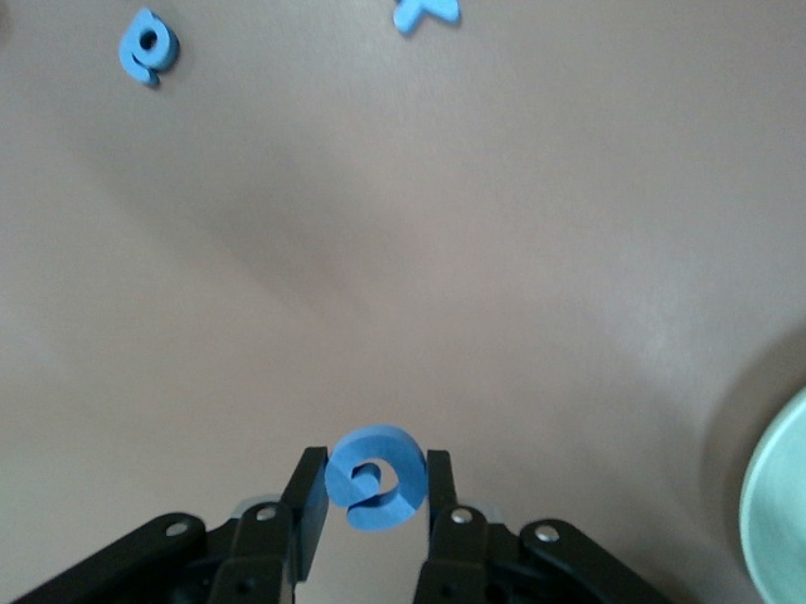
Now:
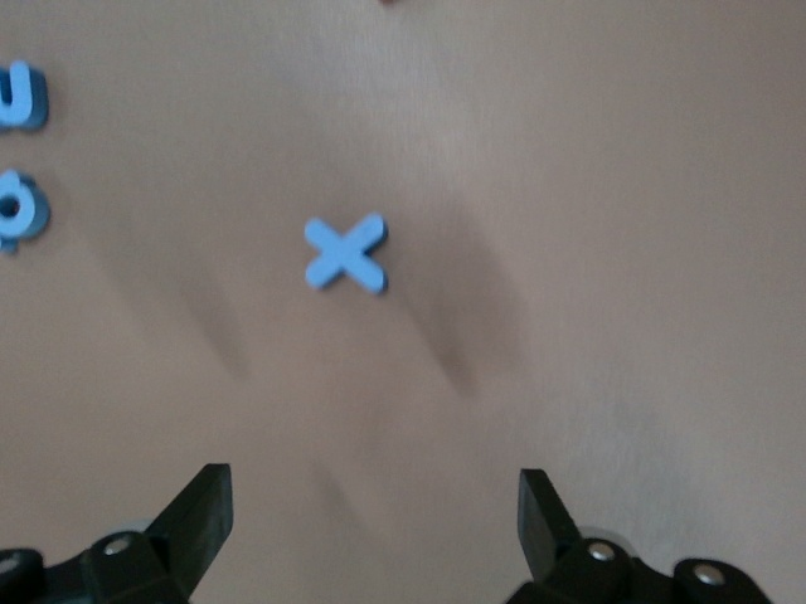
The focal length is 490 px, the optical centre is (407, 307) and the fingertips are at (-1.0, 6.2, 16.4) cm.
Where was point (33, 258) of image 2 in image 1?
[172, 86]
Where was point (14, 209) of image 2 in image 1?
[151, 41]
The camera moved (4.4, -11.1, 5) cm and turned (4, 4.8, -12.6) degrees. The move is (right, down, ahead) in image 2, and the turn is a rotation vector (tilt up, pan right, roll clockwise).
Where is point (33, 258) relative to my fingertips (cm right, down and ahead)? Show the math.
Same point in image 1: (172, 86)
Lens distortion: small
Without the rotation = (172, 86) rotated by (-4, -4.8, 12.6) degrees = (180, 68)
Parallax in y = 68 - 258 = -190 px
Pixels from centre = 68 - 307 = -239 px
Depth = (focal length * move down - pixels from centre * move ahead) / parallax = (490 * (-11.1) - (-239) * 5) / (-190) = (-5439 - (-1195)) / (-190) = -4244 / (-190) = 22.3 cm
Right of the camera ≈ -17.2 cm
Down from the camera ≈ -2.3 cm
From the fingertips = (right, down, depth) - fingertips = (-17.2, -2.3, 22.3) - (-1.0, 6.2, 16.4) = (-16.2, -8.5, 5.9) cm
Between the fingers? no
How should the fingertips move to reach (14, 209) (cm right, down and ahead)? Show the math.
Same point in image 1: (151, 41)
Lens distortion: small
Without the rotation = (151, 41) rotated by (-4, -4.8, 12.6) degrees = (170, 20)
Parallax in y = 20 - 209 = -189 px
Pixels from centre = 20 - 307 = -287 px
Depth = (focal length * move down - pixels from centre * move ahead) / parallax = (490 * (-11.1) - (-287) * 5) / (-189) = (-5439 - (-1435)) / (-189) = -4004 / (-189) = 21.2 cm
Right of the camera ≈ -17.2 cm
Down from the camera ≈ -4.3 cm
From the fingertips = (right, down, depth) - fingertips = (-17.2, -4.3, 21.2) - (-1.0, 6.2, 16.4) = (-16.2, -10.5, 4.8) cm
Between the fingers? no
